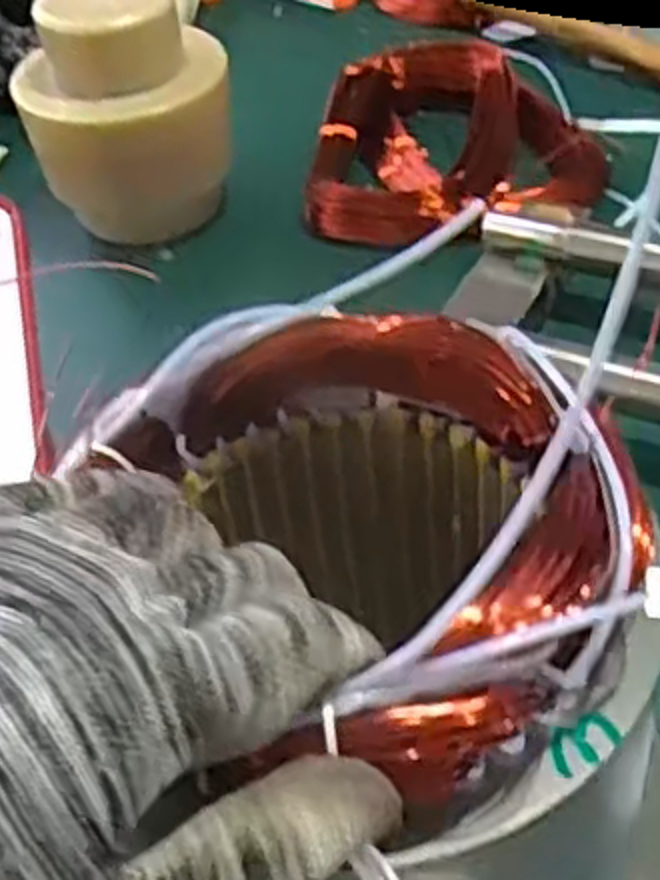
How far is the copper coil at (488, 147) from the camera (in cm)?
69.1
